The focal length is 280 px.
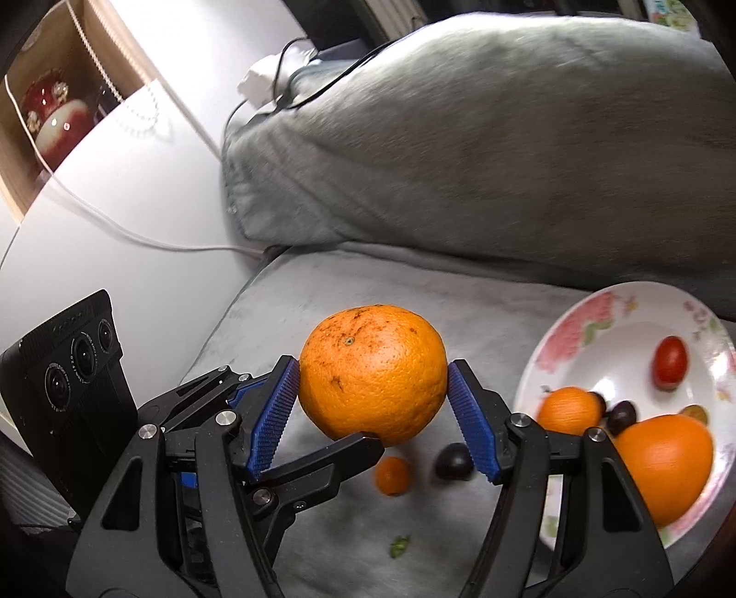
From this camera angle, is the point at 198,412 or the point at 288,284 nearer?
the point at 198,412

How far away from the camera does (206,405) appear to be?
12.8 cm

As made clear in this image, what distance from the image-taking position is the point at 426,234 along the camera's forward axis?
0.798ft

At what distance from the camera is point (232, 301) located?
1.446 ft

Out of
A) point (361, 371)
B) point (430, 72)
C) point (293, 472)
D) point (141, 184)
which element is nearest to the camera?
point (293, 472)

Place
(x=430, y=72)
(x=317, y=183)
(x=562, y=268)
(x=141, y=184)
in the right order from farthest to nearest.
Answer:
(x=141, y=184) > (x=317, y=183) > (x=562, y=268) > (x=430, y=72)

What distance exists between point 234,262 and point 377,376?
16.27 inches

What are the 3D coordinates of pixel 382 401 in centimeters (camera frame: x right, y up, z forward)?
(0.5, -4.1, 9.9)

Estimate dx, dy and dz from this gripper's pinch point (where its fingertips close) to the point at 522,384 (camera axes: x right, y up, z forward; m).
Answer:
(0.087, -0.018, 0.012)

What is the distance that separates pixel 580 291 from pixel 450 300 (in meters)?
0.116

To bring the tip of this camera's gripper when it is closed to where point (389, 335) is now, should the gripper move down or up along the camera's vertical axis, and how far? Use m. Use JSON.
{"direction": "up", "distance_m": 0.019}

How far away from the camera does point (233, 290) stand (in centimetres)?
44.0

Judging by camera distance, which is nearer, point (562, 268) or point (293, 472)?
point (293, 472)

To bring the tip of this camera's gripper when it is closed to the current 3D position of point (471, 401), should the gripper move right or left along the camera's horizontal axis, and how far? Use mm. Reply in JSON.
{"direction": "right", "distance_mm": 33}

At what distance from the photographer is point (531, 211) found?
15.4cm

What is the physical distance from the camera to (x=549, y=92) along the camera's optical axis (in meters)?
0.091

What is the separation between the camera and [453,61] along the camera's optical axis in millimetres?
112

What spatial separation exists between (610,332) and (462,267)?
0.492 ft

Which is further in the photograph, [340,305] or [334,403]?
[340,305]

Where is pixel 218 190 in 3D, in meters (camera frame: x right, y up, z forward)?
(-0.243, 0.160, 0.389)

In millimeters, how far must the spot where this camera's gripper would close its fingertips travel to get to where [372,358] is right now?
27

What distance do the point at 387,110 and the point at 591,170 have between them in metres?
0.129

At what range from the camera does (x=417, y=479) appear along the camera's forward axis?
16.0 cm

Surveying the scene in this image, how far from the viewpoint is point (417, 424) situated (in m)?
0.106

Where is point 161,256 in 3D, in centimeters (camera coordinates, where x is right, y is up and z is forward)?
(-31.5, 5.1, 34.1)

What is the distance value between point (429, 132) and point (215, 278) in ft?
1.306

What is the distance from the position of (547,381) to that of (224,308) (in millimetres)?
457
